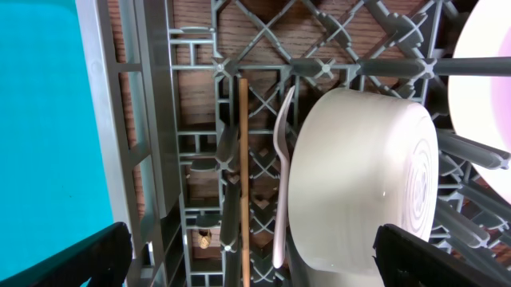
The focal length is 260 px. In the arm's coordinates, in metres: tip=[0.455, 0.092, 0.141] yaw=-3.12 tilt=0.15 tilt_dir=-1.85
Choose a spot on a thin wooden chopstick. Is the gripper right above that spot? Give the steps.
Thin wooden chopstick: at (243, 83)
Going straight down, the gripper lands at: (247, 143)
Offset right in the image ≈ -0.002 m
Offset up in the image ≈ 0.047 m
Image right, in the arm's axes = (cos(yaw), sin(yaw)) = (cos(-3.12), sin(-3.12)) = (-1.000, -0.022)
Image up, in the arm's axes = (-sin(yaw), cos(yaw)) = (0.022, -1.000)
Move = offset right × image right + offset up × image up = -0.002 × (-1.000, -0.022) + 0.047 × (0.022, -1.000) = (0.003, -0.047) m
New position = tip + move = (0.455, 0.092) + (0.003, -0.047) = (0.458, 0.045) m
Distance to move = √(0.003² + (-0.047)²) = 0.047 m
Lined up (within 0.02 m)? 0.047 ≥ 0.02, so no
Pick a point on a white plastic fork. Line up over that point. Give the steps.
White plastic fork: at (279, 131)
Going straight down, the gripper lands at: (247, 143)
Offset right in the image ≈ 0.024 m
Offset up in the image ≈ 0.012 m
Image right, in the arm's axes = (cos(yaw), sin(yaw)) = (cos(-3.12), sin(-3.12)) = (-1.000, -0.022)
Image up, in the arm's axes = (-sin(yaw), cos(yaw)) = (0.022, -1.000)
Move = offset right × image right + offset up × image up = 0.024 × (-1.000, -0.022) + 0.012 × (0.022, -1.000) = (-0.024, -0.013) m
New position = tip + move = (0.455, 0.092) + (-0.024, -0.013) = (0.431, 0.079) m
Distance to move = √((-0.024)² + (-0.013)²) = 0.027 m
Lined up to begin with (within 0.02 m)? 0.027 ≥ 0.02, so no
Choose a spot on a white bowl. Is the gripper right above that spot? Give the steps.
White bowl: at (364, 174)
Going straight down, the gripper lands at: (247, 143)
Offset right in the image ≈ 0.052 m
Offset up in the image ≈ 0.013 m, after correcting for the viewing angle (in raw pixels, the point is below the landing spot)
Image right, in the arm's axes = (cos(yaw), sin(yaw)) = (cos(-3.12), sin(-3.12)) = (-1.000, -0.022)
Image up, in the arm's axes = (-sin(yaw), cos(yaw)) = (0.022, -1.000)
Move = offset right × image right + offset up × image up = 0.052 × (-1.000, -0.022) + 0.013 × (0.022, -1.000) = (-0.052, -0.014) m
New position = tip + move = (0.455, 0.092) + (-0.052, -0.014) = (0.403, 0.078) m
Distance to move = √((-0.052)² + (-0.014)²) = 0.054 m
Lined up (within 0.02 m)? 0.054 ≥ 0.02, so no
